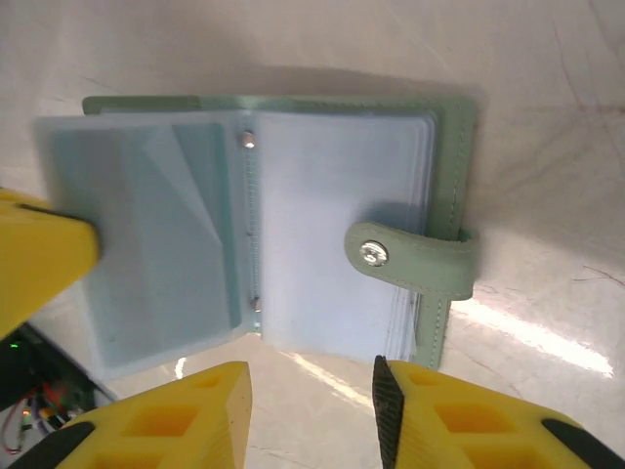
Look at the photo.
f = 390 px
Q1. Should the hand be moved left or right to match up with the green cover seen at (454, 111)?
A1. Pretty sure it's right.

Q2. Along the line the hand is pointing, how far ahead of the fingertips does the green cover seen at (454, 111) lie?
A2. Roughly 57 mm ahead of the tips.

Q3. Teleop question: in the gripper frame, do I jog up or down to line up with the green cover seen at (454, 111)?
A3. It's up in the gripper's frame.

